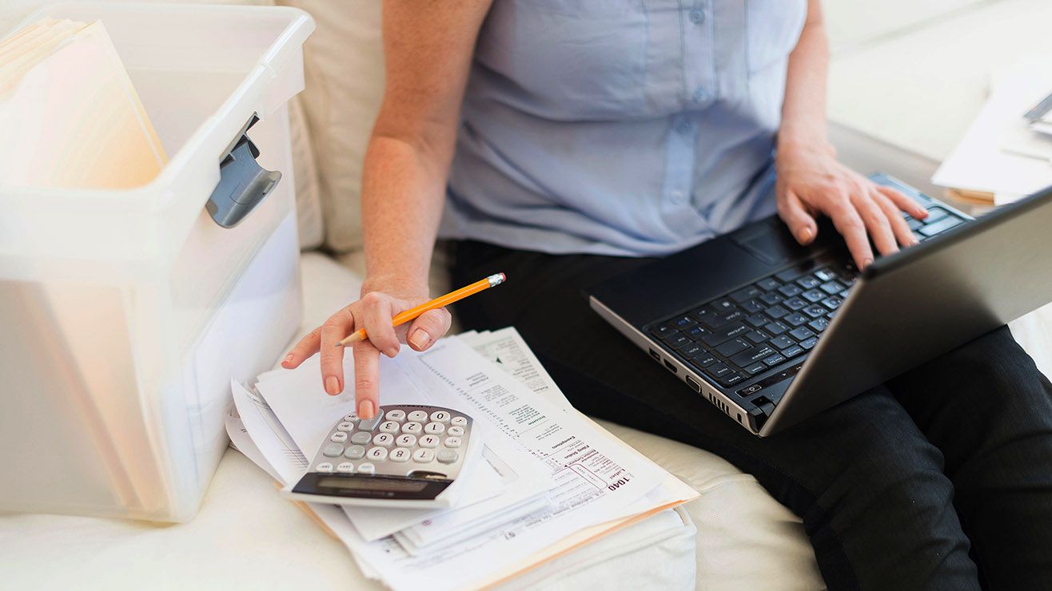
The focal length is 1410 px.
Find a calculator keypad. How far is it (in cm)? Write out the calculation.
Position in the image: (396, 442)
Opposite edges: (319, 454), (468, 434)
Span in the image = √((468 - 319)² + (454 - 434)²) = 150 px
Physical span ≈ 8.9 cm
Distance = focal length · physical span / span in the image = 1410 · 8.9 / 150 = 83.7 cm
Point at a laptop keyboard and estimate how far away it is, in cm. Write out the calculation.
Position in the image: (771, 316)
Opposite edges: (685, 358), (962, 220)
Span in the image = √((962 - 685)² + (358 - 220)²) = 309 px
Physical span ≈ 21.5 cm
Distance = focal length · physical span / span in the image = 1410 · 21.5 / 309 = 98.1 cm
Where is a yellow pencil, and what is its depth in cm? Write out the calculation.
Position in the image: (432, 305)
Opposite edges: (336, 345), (504, 275)
Span in the image = √((504 - 336)² + (345 - 275)²) = 182 px
Physical span ≈ 11.5 cm
Distance = focal length · physical span / span in the image = 1410 · 11.5 / 182 = 89.1 cm
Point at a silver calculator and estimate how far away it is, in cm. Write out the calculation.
Position in the image: (392, 458)
Opposite edges: (282, 490), (480, 442)
Span in the image = √((480 - 282)² + (490 - 442)²) = 204 px
Physical span ≈ 11.8 cm
Distance = focal length · physical span / span in the image = 1410 · 11.8 / 204 = 81.6 cm
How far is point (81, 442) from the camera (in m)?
0.804
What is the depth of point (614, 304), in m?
1.006
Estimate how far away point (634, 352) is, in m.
0.997
